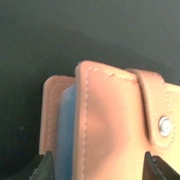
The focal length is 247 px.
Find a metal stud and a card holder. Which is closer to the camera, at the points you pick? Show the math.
Metal stud: at (165, 125), depth ≈ 12.9 cm
Card holder: at (112, 136), depth ≈ 10.7 cm
Comparison: 10.7 < 12.9
Closer: card holder
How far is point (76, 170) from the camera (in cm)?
9.4
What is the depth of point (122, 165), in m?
0.11
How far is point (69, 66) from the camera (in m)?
0.12
